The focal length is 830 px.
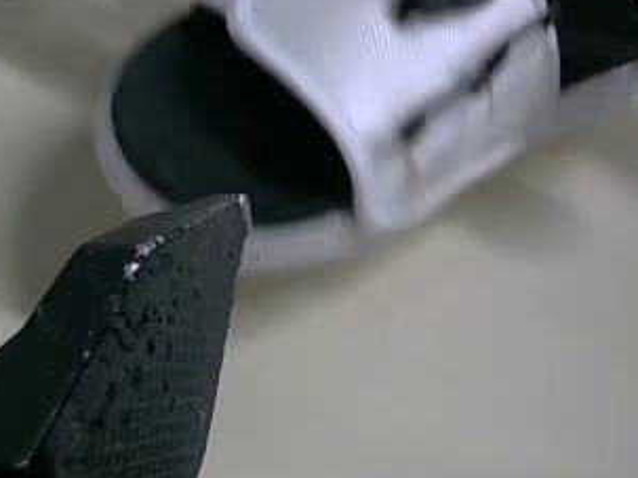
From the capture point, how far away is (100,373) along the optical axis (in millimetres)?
68

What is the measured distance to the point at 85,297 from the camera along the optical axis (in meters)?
0.07

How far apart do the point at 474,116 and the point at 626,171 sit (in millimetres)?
156

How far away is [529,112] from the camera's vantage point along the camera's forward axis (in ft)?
0.86

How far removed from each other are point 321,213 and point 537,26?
9.3 cm

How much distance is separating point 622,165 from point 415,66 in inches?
7.03

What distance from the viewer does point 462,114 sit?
0.795 ft

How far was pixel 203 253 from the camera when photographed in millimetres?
91

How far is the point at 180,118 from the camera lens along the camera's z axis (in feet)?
0.78

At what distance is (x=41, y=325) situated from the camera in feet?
0.23

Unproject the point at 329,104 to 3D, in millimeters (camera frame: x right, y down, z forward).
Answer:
(3, -36, 221)

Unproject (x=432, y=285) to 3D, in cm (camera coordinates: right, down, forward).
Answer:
(4.0, 1.6, 28.7)

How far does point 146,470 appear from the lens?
0.08 meters

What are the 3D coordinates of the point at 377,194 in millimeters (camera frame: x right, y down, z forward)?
(17, -12, 229)

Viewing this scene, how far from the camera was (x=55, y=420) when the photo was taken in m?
0.06
